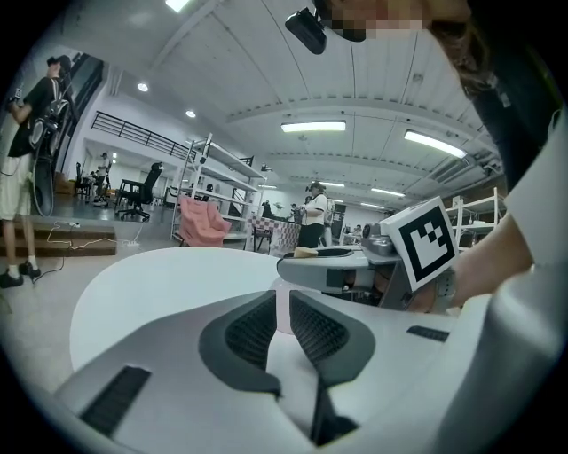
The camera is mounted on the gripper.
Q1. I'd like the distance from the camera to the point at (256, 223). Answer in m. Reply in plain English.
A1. It's about 2.09 m away.

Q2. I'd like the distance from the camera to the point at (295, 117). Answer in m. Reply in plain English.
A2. It's about 2.20 m away.

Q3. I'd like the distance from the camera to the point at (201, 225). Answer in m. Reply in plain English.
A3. It's about 1.82 m away.

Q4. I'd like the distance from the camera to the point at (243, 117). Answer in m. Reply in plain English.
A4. It's about 2.24 m away.

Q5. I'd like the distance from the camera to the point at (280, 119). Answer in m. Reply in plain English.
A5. It's about 2.33 m away.

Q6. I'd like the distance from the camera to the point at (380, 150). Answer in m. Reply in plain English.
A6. It's about 2.48 m away.

